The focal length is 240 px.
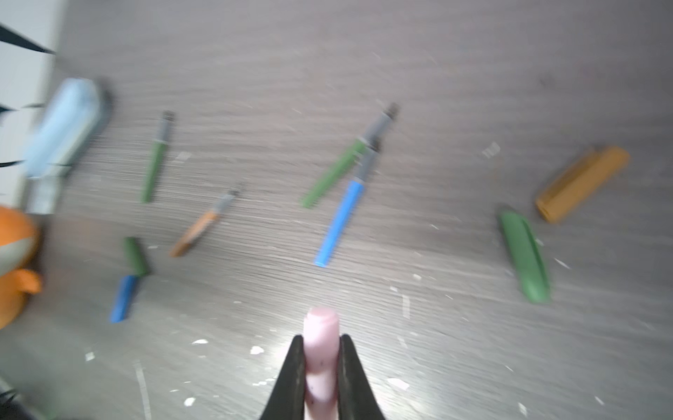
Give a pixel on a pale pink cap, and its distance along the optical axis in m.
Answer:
(321, 337), 0.086 m

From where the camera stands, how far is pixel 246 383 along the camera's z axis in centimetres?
24.2

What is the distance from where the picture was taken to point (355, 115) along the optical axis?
23.4cm

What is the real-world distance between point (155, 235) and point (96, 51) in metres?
0.379

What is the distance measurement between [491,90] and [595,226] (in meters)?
0.118

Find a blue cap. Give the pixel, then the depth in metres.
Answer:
[124, 298], 0.313 metres

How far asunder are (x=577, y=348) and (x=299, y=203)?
0.767 feet

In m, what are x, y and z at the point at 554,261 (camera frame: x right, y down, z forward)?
(0.163, 0.033, 0.166)

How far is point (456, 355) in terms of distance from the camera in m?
0.180

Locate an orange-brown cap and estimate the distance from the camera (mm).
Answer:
(582, 182), 159 mm

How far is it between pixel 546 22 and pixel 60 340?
0.697 m

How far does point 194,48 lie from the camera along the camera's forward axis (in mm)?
335

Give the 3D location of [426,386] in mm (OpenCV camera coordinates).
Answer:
(81, 128, 185)

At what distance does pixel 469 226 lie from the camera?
18.8cm

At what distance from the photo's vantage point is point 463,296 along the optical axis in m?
0.184

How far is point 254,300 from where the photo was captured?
251 millimetres

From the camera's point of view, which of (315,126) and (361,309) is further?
(315,126)

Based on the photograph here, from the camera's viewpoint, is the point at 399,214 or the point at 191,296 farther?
the point at 191,296

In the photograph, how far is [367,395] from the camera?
64 millimetres

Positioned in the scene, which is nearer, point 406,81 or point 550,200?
point 550,200
